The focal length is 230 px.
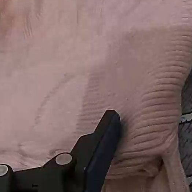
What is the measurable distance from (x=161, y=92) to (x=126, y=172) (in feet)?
0.148

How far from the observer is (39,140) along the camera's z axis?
0.156m

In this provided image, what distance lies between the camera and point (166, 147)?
4.10 inches

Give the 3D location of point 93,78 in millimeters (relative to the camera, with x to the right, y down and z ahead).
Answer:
(-2, -12, 158)

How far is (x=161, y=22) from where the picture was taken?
136mm

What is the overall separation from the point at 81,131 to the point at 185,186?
67mm

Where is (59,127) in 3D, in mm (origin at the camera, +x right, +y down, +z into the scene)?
(-26, 21, 152)

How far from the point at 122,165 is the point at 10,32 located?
0.795ft

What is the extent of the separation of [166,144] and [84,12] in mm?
164

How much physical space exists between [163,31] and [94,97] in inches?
2.36

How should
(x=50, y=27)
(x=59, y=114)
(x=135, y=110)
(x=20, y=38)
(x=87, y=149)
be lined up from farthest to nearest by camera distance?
1. (x=20, y=38)
2. (x=50, y=27)
3. (x=59, y=114)
4. (x=135, y=110)
5. (x=87, y=149)

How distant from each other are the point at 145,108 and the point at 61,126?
0.209 ft

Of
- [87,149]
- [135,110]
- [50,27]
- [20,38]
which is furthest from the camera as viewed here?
[20,38]

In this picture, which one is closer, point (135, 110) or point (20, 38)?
point (135, 110)

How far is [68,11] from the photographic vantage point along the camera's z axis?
23.0 centimetres

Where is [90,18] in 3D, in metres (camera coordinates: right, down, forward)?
(-0.007, -0.073, 0.211)

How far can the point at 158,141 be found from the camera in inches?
4.14

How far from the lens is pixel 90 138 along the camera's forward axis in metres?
0.102

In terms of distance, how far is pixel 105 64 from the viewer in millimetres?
158

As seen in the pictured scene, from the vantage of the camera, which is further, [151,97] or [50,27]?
[50,27]

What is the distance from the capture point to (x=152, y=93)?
11.4 centimetres

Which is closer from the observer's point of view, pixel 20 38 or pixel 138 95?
pixel 138 95

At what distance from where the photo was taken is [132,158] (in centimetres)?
10.7
